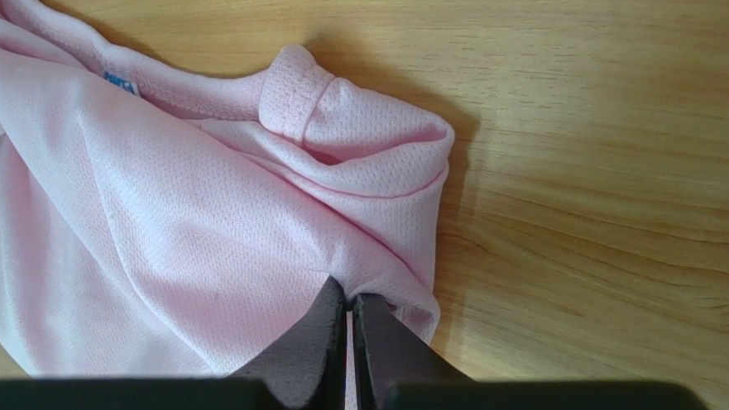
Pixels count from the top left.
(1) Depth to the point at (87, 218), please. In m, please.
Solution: 0.189
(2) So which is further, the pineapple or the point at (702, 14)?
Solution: No pineapple visible
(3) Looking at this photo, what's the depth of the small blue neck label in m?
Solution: 0.180
